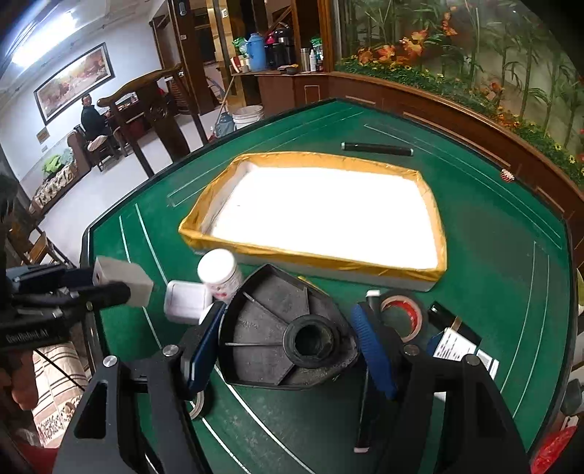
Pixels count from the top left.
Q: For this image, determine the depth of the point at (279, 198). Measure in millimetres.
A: 316 mm
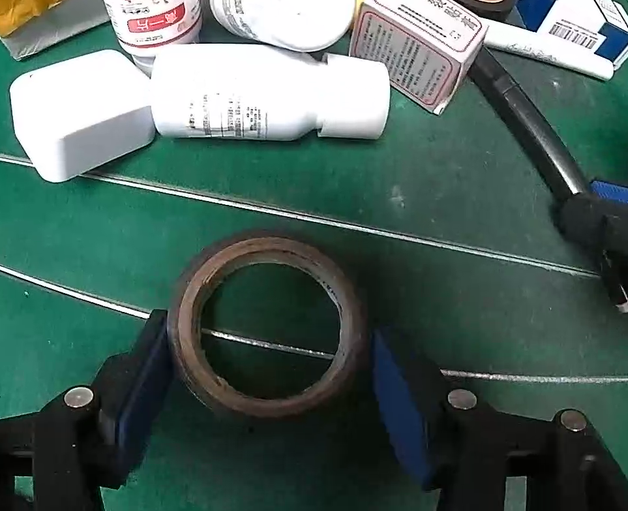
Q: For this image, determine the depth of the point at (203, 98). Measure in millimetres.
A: 114 mm
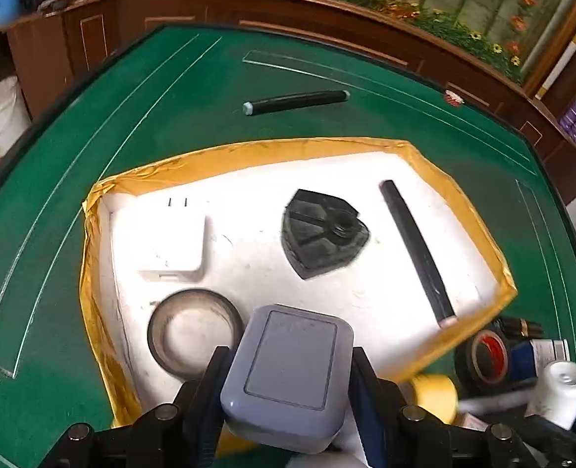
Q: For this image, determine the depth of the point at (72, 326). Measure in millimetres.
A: 164 mm
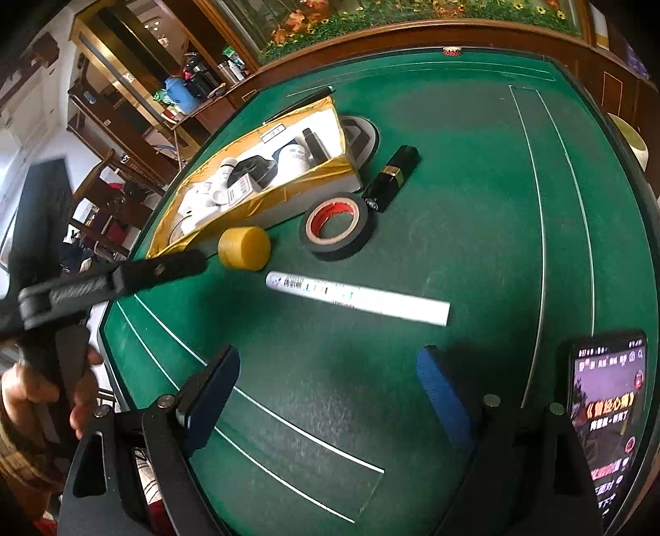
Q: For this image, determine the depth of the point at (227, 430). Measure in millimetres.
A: 169 mm
